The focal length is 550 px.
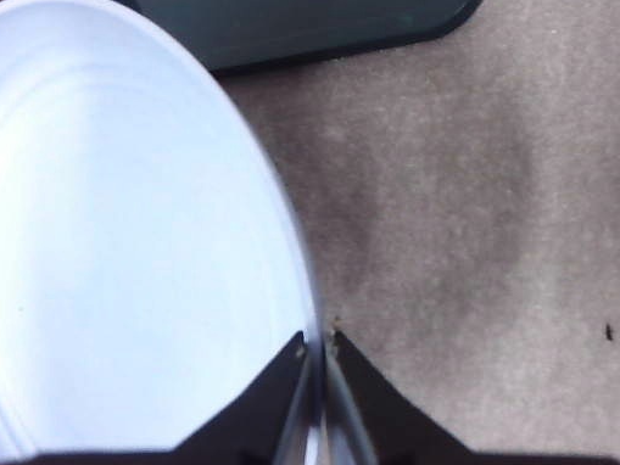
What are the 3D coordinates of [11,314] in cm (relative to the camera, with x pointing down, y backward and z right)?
(3.1, -21.0, -11.3)

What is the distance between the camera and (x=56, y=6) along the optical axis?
157 millimetres

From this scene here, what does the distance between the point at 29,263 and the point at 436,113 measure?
0.169m

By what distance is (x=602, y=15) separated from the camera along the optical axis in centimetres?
20.4

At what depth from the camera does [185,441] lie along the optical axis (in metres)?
0.083

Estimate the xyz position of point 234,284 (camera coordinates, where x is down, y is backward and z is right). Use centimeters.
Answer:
(1.5, -16.1, -2.2)

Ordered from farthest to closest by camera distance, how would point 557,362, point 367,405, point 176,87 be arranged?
point 557,362 > point 176,87 > point 367,405

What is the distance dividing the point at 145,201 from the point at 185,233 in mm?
18

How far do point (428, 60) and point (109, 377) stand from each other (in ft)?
0.582

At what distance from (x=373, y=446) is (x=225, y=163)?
9.7 cm

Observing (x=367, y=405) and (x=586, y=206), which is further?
(x=586, y=206)

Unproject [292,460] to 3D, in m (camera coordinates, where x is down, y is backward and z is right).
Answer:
(0.040, -0.096, -0.003)

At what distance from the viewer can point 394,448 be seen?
7.9 cm

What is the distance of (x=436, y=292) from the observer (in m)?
0.222

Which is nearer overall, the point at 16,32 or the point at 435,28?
the point at 16,32

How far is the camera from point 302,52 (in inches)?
10.12

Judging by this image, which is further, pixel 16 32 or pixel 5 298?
pixel 5 298

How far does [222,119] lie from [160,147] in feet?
0.087

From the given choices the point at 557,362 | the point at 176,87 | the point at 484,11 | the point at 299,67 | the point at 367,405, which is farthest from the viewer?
the point at 299,67

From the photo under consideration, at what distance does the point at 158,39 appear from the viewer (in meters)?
0.149

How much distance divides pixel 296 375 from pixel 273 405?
12 millimetres

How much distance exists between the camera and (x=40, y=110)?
0.184 metres

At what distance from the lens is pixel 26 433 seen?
0.209m
